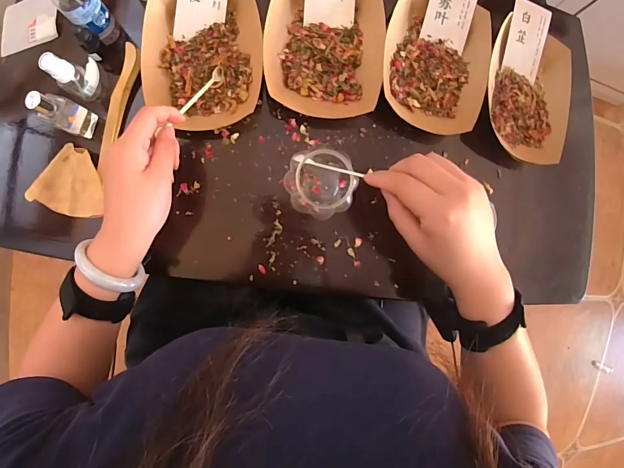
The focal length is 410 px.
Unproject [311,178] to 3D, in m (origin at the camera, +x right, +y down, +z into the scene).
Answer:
(0.000, -0.056, 0.406)

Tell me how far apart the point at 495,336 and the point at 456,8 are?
34.6 centimetres

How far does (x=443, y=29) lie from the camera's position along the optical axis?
1.325 ft

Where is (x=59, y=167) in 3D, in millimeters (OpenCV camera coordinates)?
(-268, -69, 370)

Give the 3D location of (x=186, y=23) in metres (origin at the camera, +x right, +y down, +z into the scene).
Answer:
(-0.128, -0.226, 0.379)

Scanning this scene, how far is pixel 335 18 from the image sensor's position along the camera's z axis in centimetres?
39.6

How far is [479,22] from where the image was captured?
39.5 centimetres

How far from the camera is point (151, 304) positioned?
0.44 meters

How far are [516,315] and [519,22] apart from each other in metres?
0.33

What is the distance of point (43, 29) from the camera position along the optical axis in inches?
14.22

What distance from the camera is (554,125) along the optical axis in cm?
42.3

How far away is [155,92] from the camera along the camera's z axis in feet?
1.21

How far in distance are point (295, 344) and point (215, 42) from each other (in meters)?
0.31

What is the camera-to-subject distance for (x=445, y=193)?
11.19 inches

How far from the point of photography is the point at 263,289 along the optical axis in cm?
40.9
